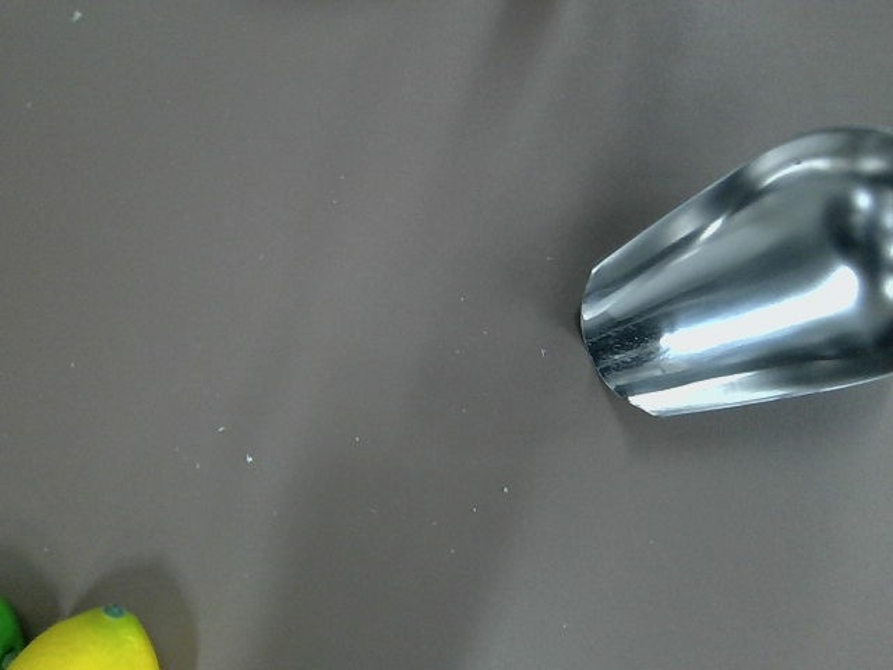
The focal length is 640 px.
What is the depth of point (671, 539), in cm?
27.6
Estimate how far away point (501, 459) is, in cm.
28.8
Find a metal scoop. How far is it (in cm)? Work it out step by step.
Position in the image: (751, 296)
Edge pixels: (727, 176), (765, 399)
Apparent size = sqrt((765 - 727)**2 + (399 - 176)**2) = 226 px
Actual size ~ 9.4 cm
Depth = focal length * actual size / apparent size = 640 * 9.4 / 226 = 26.6 cm
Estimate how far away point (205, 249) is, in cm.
31.4
